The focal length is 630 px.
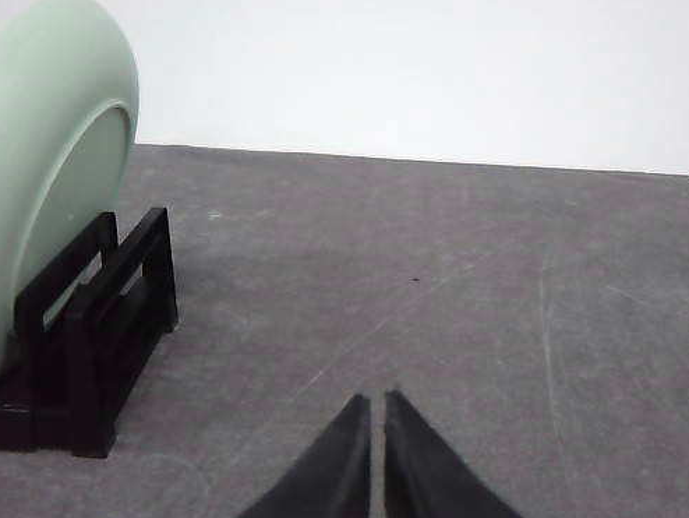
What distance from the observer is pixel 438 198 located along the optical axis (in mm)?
618

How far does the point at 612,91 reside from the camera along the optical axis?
68.7 centimetres

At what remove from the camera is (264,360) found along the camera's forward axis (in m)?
0.372

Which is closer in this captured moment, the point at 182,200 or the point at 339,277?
the point at 339,277

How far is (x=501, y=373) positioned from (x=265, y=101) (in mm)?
449

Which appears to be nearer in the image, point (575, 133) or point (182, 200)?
point (182, 200)

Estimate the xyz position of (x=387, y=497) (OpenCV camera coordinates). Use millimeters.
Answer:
(8, 43, 113)

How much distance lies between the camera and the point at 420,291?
1.492 ft

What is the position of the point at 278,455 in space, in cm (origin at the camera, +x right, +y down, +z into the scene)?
(-3.2, 9.4, 30.4)

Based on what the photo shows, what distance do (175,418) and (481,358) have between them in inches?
7.10

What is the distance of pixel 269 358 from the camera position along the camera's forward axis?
0.373 m

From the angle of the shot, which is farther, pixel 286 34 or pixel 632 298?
pixel 286 34

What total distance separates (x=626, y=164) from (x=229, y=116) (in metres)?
0.459

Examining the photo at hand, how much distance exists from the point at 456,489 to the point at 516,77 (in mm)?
664

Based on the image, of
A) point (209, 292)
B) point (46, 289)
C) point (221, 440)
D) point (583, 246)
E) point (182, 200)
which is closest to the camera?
point (46, 289)

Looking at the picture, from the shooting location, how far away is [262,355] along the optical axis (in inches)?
14.80

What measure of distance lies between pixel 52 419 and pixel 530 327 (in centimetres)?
28.5

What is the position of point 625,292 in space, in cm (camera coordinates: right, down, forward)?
(21.1, 2.5, 46.6)

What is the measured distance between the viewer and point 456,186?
0.654 metres

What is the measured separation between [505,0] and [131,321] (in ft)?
1.696

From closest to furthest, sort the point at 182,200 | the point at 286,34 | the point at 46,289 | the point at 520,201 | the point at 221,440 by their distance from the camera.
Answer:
the point at 46,289 < the point at 221,440 < the point at 182,200 < the point at 520,201 < the point at 286,34

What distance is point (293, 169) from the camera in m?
0.672

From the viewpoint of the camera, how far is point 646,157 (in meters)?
0.718
